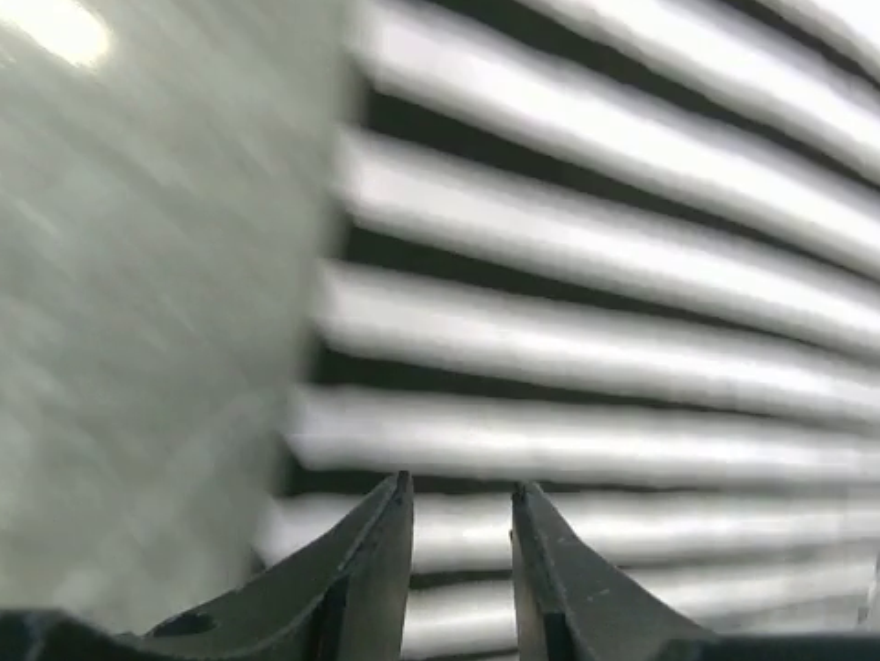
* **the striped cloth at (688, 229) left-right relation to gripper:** Right
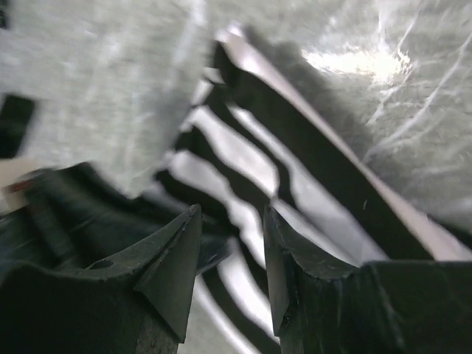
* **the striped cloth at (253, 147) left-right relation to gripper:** Right
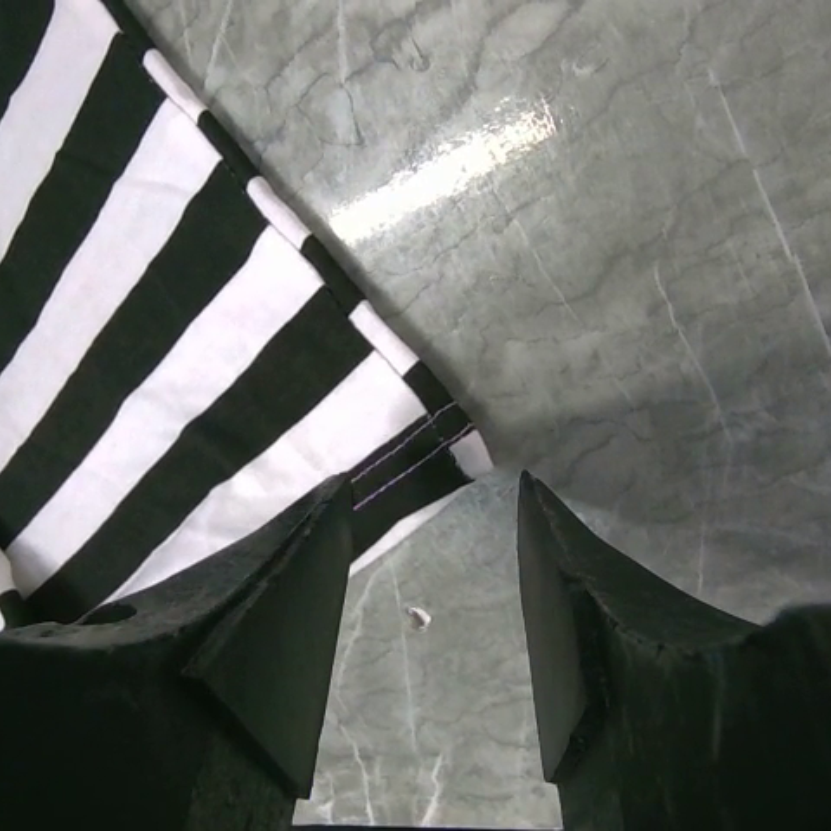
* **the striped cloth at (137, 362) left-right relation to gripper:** Left
